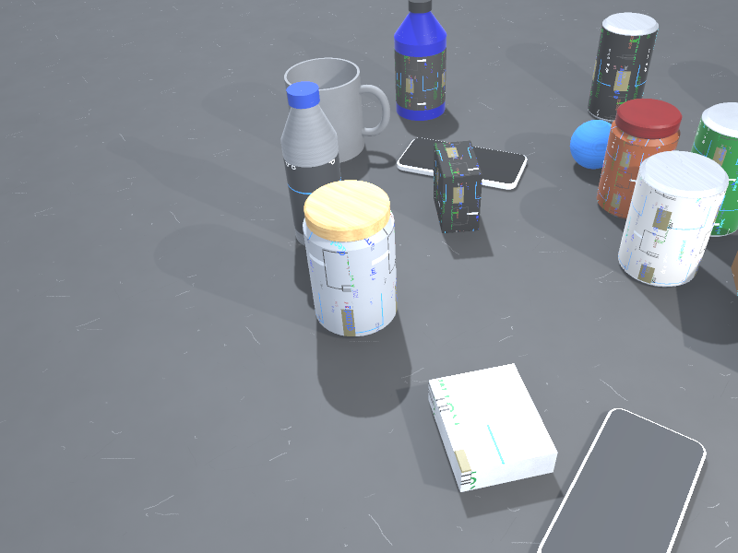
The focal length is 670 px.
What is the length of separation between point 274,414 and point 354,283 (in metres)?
0.13

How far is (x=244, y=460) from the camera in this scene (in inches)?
20.42

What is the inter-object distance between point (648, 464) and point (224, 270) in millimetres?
434

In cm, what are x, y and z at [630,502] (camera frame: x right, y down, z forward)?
(18.3, 15.8, 46.6)

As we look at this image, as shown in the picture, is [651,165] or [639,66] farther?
[639,66]

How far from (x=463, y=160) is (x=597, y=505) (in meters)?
0.36

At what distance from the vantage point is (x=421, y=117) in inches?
35.66

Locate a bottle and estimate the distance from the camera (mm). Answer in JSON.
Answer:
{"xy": [420, 64], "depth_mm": 856}

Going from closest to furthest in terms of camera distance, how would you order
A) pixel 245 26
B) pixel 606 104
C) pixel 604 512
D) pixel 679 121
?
pixel 604 512, pixel 679 121, pixel 606 104, pixel 245 26

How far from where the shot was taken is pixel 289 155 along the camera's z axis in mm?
645

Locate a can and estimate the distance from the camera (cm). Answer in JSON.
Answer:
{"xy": [672, 217], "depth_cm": 58.3}

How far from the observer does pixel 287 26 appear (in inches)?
47.07

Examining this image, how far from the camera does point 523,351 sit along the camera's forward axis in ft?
1.93

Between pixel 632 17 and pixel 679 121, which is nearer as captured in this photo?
pixel 679 121

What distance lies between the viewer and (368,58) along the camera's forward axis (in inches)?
42.19

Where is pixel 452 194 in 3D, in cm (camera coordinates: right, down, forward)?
(8.6, -8.4, 68.6)

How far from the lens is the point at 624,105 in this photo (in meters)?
0.68

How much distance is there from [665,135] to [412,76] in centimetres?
34.2

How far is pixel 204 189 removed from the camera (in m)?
0.81

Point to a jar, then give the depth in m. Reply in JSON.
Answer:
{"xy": [632, 146], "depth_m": 0.661}
